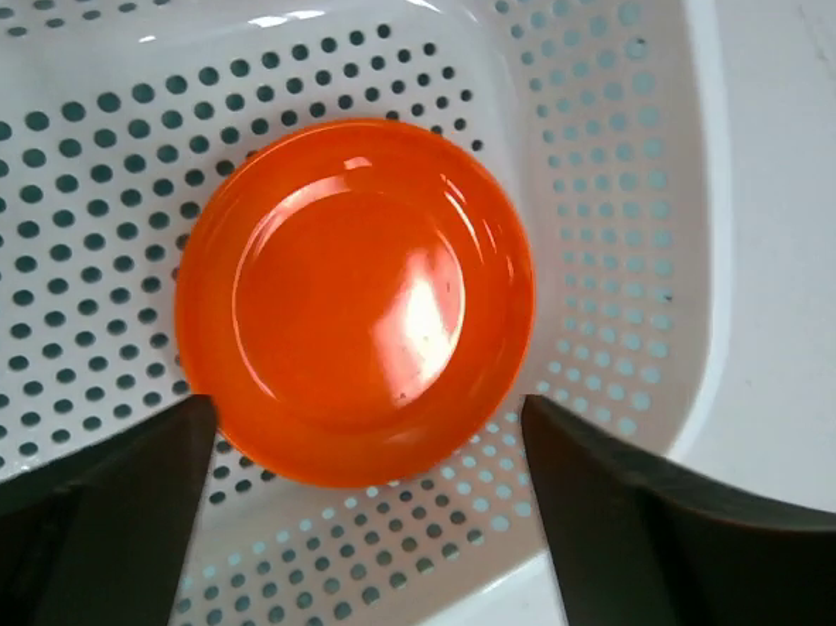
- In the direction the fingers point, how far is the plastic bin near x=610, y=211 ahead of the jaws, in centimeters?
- 10.2 centimeters
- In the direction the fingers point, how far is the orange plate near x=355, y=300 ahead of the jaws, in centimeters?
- 7.1 centimeters
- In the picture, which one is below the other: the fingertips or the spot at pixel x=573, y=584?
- The spot at pixel x=573, y=584
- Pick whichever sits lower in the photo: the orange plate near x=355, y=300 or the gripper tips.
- The gripper tips
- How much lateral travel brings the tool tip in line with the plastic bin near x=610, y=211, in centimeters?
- Right: 9.7 centimeters
